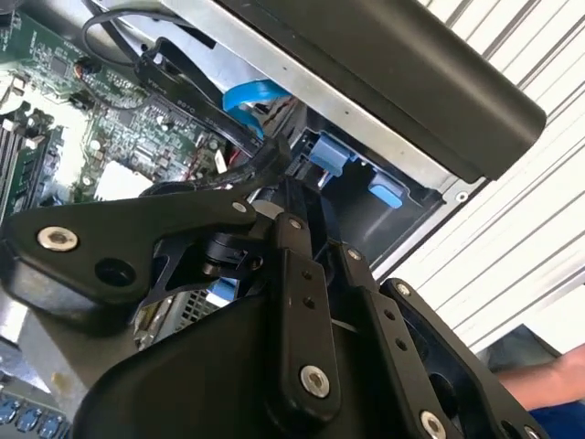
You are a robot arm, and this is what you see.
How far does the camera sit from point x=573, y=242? 34.9cm
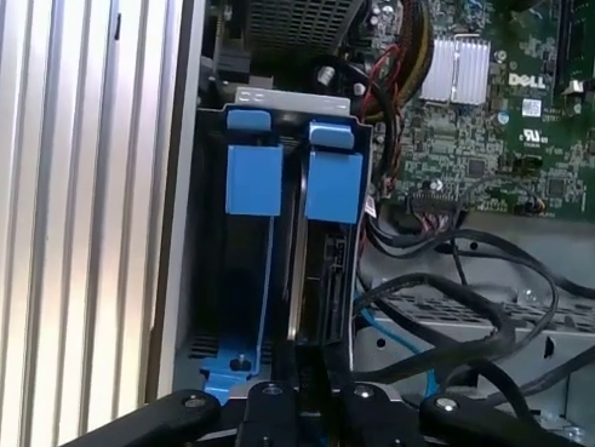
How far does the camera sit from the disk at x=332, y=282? 19.2cm
